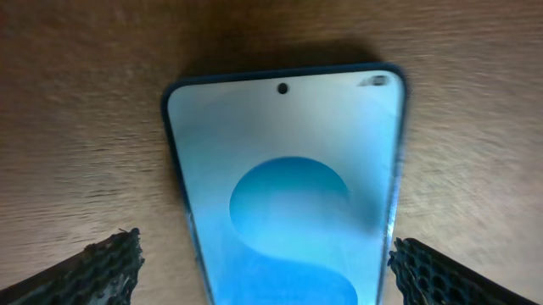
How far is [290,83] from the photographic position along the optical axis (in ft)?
0.27

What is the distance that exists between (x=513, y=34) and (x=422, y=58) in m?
0.03

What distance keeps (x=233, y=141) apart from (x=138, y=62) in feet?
0.13

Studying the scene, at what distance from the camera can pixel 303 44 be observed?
0.09 meters

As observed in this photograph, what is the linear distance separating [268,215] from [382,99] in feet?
0.18

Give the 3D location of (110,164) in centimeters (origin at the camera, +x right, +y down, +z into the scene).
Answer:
(-6.0, 0.4, 10.1)

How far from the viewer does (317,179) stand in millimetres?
96

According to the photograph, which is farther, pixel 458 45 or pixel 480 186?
pixel 480 186

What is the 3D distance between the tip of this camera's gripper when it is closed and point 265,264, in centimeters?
2.2

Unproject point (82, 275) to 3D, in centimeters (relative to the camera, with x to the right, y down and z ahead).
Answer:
(-4.9, 3.2, 7.0)

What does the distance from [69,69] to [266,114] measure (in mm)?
65

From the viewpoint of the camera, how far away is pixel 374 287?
4.59 inches

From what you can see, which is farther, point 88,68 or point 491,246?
point 491,246

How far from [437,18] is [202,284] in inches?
5.45

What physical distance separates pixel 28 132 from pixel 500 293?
0.15 meters

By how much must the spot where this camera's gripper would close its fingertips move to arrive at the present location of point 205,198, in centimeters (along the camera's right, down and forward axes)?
(-2.3, -1.7, 0.6)

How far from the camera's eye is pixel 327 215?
0.333 ft

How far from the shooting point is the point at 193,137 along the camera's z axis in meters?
0.09

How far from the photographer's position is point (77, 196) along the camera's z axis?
4.20 inches

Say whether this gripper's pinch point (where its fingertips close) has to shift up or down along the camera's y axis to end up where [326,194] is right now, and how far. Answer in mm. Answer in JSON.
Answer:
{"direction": "up", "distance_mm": 19}

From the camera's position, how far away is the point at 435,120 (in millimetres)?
97

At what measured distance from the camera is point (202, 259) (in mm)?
117

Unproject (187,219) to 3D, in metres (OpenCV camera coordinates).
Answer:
(-0.034, 0.027, 0.111)

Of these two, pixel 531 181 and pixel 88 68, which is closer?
pixel 88 68

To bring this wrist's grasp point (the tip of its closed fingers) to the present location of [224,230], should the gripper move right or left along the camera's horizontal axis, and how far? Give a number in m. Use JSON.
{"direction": "left", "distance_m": 0.018}
